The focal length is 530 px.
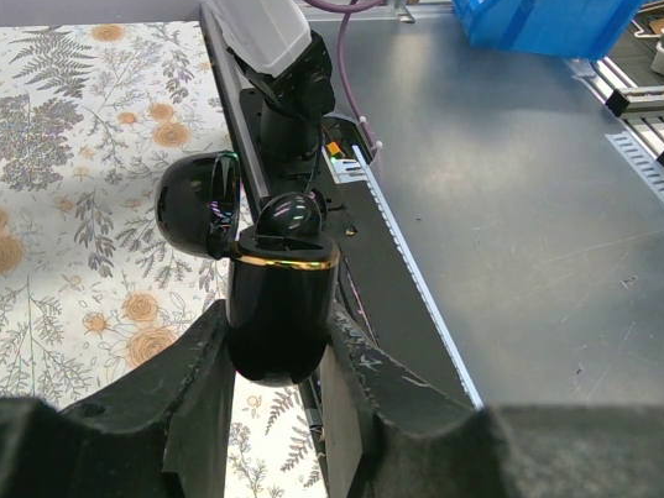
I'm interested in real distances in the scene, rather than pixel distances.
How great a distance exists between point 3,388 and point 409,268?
1.185 feet

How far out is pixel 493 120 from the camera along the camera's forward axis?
68.7 cm

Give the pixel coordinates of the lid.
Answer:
(193, 204)

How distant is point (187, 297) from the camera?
0.456 m

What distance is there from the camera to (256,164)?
0.565 metres

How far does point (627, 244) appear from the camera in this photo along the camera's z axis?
59.5cm

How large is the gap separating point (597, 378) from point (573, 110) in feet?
1.314

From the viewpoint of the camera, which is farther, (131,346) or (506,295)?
(506,295)

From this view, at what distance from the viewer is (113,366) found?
1.330 ft

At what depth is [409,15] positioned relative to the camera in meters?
0.813

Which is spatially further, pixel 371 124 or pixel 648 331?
pixel 371 124

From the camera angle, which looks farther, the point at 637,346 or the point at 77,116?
the point at 77,116

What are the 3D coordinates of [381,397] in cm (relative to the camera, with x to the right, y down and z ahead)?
(0.7, 2.3, 8.2)

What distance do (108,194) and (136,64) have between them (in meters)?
0.218

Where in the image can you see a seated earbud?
[291, 220]

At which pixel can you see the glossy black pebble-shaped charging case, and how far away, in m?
(282, 303), 0.101 m

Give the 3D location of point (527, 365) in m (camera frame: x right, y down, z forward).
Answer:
(0.168, 0.101, 0.477)

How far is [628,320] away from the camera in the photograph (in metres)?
0.529

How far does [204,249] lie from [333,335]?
1.31 inches

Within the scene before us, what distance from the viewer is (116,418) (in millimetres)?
67
